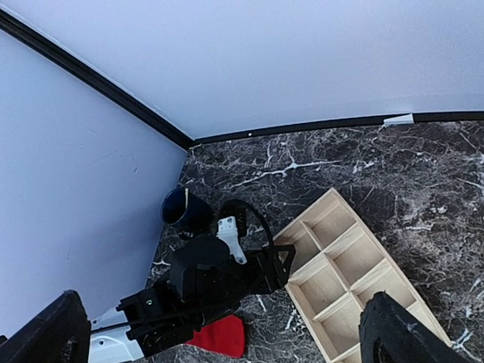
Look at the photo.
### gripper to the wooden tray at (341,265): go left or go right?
right

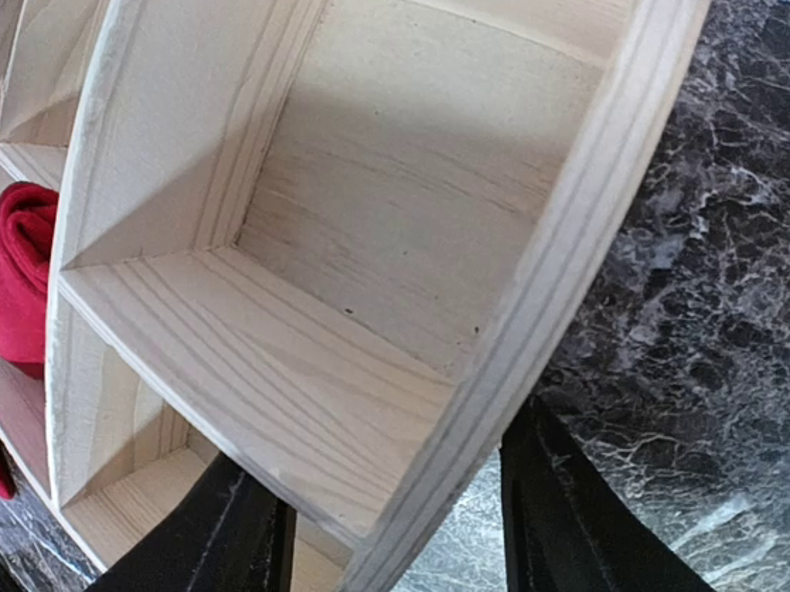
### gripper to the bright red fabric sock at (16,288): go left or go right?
left

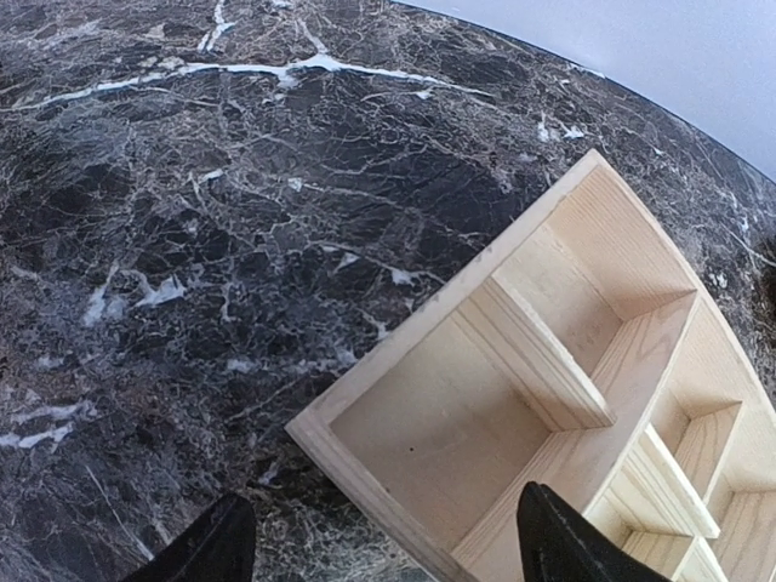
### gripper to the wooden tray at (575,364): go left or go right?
right

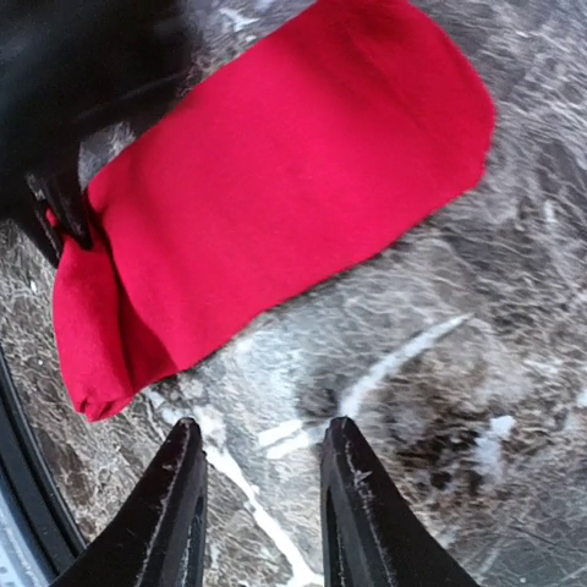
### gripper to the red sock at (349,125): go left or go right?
right

